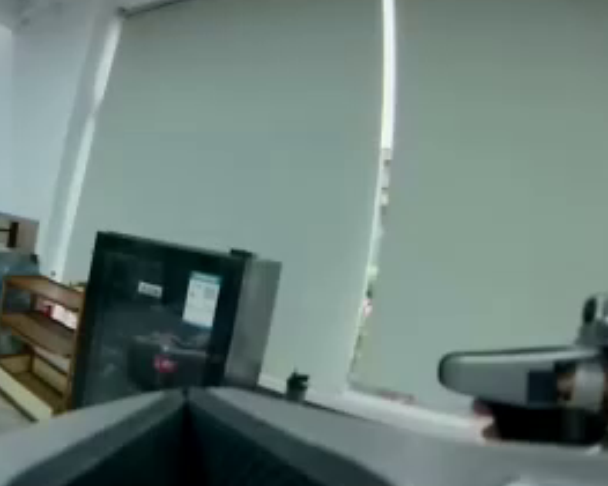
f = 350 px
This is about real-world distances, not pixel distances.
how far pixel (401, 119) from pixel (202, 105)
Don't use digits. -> Ninety-nine centimetres.
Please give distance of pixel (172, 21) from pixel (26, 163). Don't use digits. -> One hundred thirty-seven centimetres.
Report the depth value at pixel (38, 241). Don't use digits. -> One hundred sixty-eight centimetres.
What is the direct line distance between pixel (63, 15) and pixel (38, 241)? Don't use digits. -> One hundred seventy-three centimetres.
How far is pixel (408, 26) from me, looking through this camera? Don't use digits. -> One hundred fifty-one centimetres.
